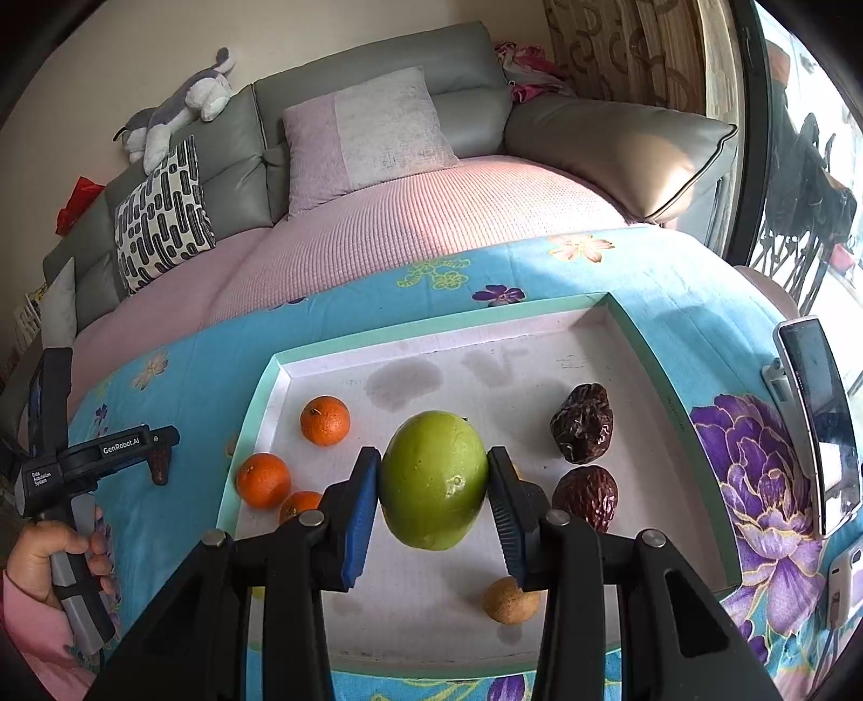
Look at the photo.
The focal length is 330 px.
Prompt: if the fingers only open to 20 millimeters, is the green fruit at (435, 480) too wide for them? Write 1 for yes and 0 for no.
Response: 1

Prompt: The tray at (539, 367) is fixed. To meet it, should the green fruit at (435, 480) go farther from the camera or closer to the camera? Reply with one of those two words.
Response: farther

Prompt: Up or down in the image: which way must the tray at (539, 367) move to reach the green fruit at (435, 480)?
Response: down

